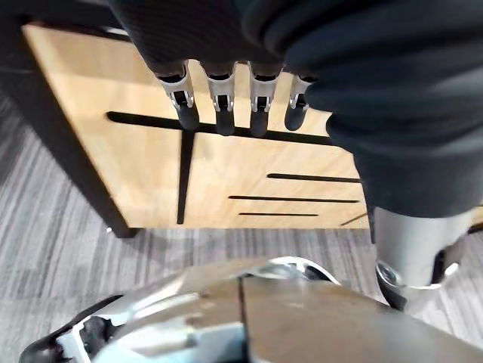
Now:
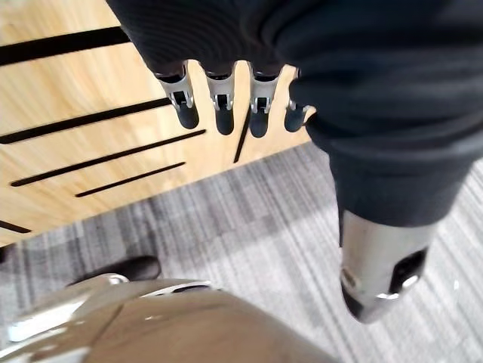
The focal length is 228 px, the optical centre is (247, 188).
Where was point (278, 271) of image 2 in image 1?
hidden
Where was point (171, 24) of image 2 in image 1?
on the gripper
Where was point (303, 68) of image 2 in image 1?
on the gripper
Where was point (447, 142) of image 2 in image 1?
on the gripper
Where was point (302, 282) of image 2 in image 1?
hidden
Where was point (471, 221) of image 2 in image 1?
out of view
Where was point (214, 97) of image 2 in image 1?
on the gripper
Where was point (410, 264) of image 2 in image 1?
on the gripper
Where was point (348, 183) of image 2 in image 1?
on the gripper
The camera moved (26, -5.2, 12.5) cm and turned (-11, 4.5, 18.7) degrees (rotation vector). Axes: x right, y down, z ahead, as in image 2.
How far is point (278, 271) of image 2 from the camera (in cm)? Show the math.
In image 1: hidden, so can't triangulate
Estimated depth: about 65.9 cm
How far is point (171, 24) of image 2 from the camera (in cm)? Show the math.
In image 1: it moves with the camera, so can't triangulate
Estimated depth: about 6.9 cm
